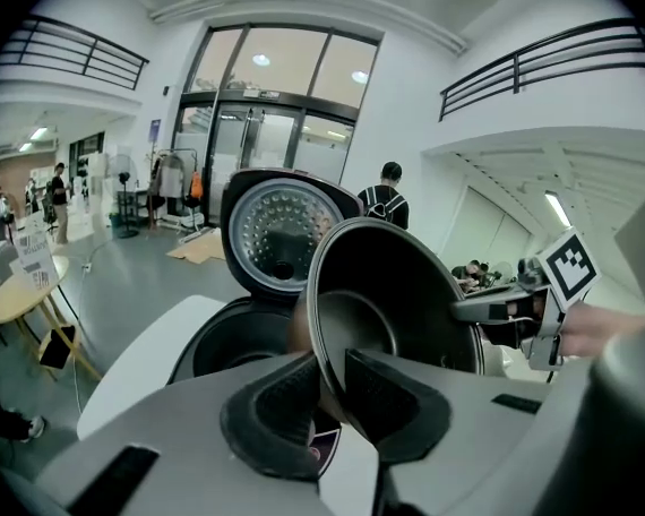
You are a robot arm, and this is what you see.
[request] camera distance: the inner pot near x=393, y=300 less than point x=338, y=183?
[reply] yes
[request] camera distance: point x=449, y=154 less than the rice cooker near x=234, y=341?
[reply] no
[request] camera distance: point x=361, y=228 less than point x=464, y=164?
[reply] yes
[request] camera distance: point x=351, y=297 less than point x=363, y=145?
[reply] yes
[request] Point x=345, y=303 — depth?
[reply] 17.9 centimetres
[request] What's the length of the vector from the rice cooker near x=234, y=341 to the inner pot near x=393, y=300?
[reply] 33.4 centimetres
